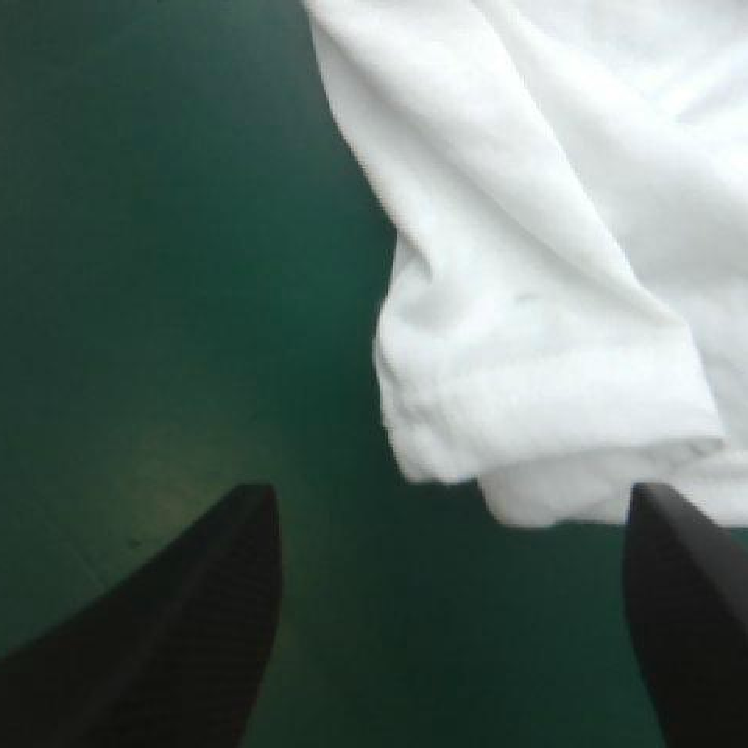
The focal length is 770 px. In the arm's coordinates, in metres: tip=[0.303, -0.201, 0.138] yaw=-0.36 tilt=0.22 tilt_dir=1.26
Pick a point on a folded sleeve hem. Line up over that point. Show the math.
Folded sleeve hem: pixel (558, 423)
Spot straight below the gripper: (459, 462)
Gap right in the picture ≈ 0.020 m
Gap up in the picture ≈ 0.007 m
Picture right, in the arm's axes = (cos(yaw), sin(yaw)) = (cos(-0.36), sin(-0.36)) = (0.936, -0.352)
Picture up, in the arm's axes = (-sin(yaw), cos(yaw)) = (0.352, 0.936)
Move = gap right × picture right + gap up × picture up = 0.020 × (0.936, -0.352) + 0.007 × (0.352, 0.936) = (0.021, 0.000) m
Target = tip + move = (0.303, -0.201) + (0.021, 0.000) = (0.324, -0.201) m
Length of the move = √(0.021² + 0.000²) = 0.021 m
Lined up before moving (within 0.02 m)? 0.021 ≥ 0.02, so no
